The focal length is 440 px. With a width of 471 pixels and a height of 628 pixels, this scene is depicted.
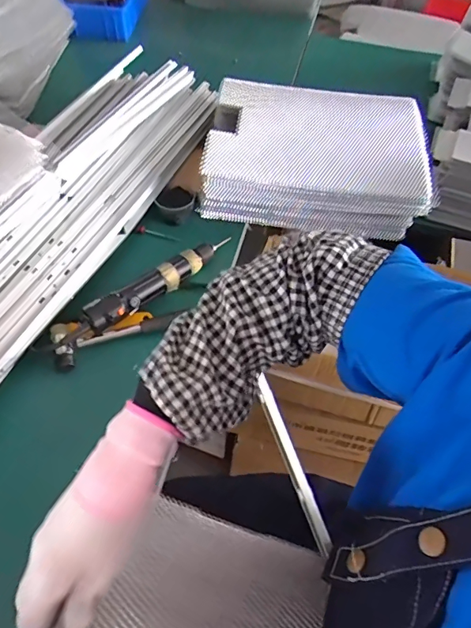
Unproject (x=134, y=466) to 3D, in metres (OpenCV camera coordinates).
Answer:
(-0.069, 0.104, 0.301)

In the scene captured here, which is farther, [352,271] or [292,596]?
[292,596]

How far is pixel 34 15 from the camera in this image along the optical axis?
84.7cm

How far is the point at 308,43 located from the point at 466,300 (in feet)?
3.190

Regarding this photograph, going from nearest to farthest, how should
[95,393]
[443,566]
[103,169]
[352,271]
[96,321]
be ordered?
[443,566]
[352,271]
[96,321]
[95,393]
[103,169]

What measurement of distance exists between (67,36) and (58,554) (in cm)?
101.7

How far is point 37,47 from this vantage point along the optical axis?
86.8cm

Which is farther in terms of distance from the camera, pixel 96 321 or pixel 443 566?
pixel 96 321

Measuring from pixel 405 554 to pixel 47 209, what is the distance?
0.593m

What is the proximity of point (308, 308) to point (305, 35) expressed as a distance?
94.8cm

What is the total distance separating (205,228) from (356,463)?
62.4 centimetres

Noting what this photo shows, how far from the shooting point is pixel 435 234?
0.740 metres

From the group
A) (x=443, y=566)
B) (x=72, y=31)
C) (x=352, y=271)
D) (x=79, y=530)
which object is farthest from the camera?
(x=72, y=31)

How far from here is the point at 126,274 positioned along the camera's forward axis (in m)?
0.702

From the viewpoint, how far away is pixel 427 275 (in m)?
0.332

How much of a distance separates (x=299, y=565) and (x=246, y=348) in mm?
237

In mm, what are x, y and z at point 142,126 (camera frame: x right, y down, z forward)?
(-163, -329, 772)

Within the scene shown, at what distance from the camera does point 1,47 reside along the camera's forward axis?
2.596 feet

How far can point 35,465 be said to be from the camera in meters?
0.587

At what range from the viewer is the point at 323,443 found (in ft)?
3.084

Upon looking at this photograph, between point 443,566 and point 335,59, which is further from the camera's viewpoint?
point 335,59

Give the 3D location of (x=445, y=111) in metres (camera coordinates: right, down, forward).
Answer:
(0.364, -0.350, 0.764)

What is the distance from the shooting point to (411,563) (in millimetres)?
256
